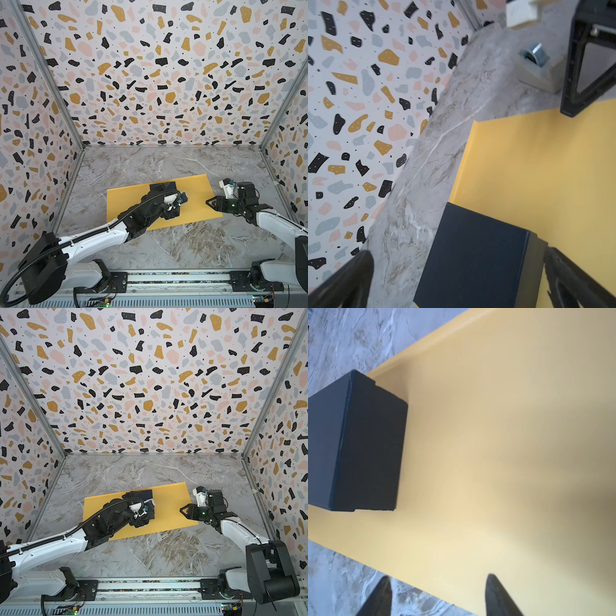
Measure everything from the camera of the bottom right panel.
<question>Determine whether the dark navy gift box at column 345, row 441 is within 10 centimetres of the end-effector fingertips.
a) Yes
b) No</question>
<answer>b)</answer>
